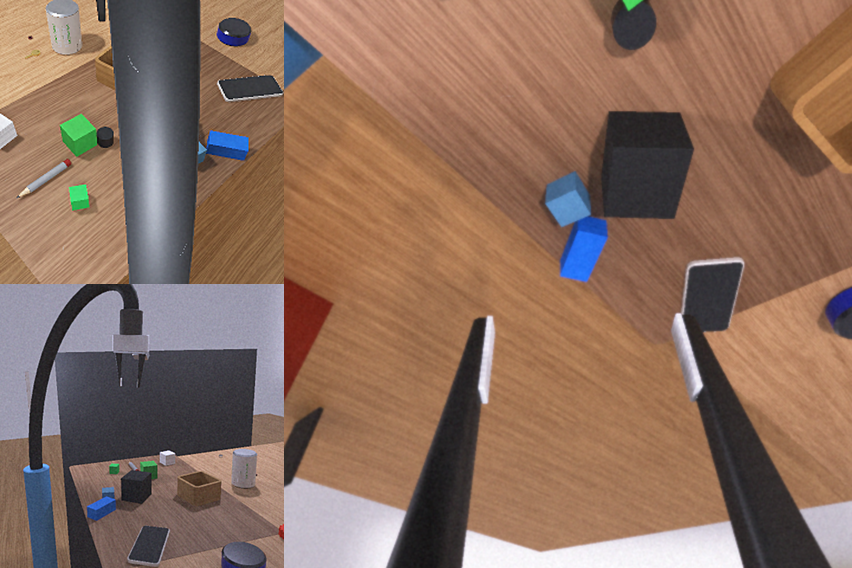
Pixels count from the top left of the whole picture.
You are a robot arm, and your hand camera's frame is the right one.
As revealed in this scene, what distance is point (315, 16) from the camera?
34.8cm

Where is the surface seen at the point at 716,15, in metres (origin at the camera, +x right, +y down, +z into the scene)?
(0.118, -0.215, 0.354)

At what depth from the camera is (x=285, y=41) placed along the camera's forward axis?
17.58 inches

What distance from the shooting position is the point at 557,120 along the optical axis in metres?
0.415

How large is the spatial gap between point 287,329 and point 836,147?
6.666ft

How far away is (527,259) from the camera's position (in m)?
1.794

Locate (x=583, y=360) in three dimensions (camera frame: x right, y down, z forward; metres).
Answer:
(0.080, 0.420, 2.330)

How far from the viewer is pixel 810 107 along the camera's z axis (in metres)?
0.406

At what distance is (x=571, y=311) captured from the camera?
2.036 metres

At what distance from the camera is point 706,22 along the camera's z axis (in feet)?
1.174

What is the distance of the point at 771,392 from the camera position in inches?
30.44

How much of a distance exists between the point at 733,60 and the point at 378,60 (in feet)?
1.021

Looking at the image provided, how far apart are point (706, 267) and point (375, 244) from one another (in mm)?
1552
